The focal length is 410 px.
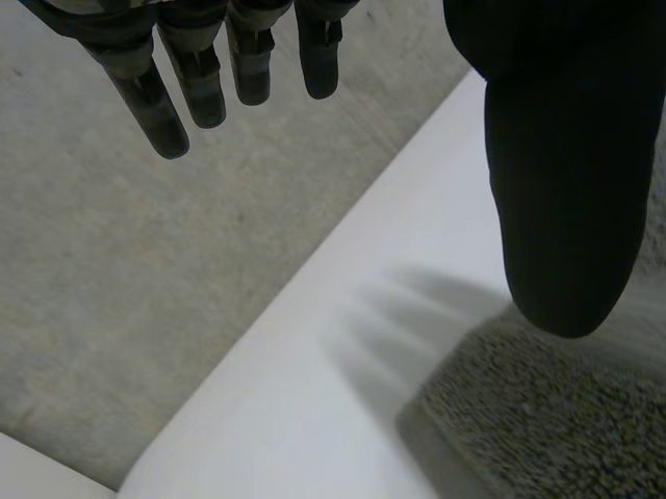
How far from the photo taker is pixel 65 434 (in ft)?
1.586

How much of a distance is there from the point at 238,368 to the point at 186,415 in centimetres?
9.3

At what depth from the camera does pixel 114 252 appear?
0.474 meters

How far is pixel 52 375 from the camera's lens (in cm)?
47.1

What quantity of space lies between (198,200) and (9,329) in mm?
252

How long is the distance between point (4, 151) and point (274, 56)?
314 mm

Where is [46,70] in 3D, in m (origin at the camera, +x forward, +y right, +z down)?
(0.432, -0.307, -0.196)

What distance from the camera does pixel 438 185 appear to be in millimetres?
399

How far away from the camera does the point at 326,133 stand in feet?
1.732

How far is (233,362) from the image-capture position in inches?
19.05

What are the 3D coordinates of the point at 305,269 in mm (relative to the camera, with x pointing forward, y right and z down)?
(521, -36, 21)

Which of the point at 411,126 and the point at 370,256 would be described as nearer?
the point at 370,256

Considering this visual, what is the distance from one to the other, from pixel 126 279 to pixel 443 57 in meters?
0.505

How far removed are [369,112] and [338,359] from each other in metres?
0.348

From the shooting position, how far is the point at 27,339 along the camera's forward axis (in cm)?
45.9

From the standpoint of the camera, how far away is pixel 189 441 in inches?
16.57

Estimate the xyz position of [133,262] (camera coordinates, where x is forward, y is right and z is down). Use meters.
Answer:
(0.481, -0.237, 0.011)

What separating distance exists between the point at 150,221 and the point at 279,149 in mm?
179

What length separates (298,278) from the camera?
1.705 feet
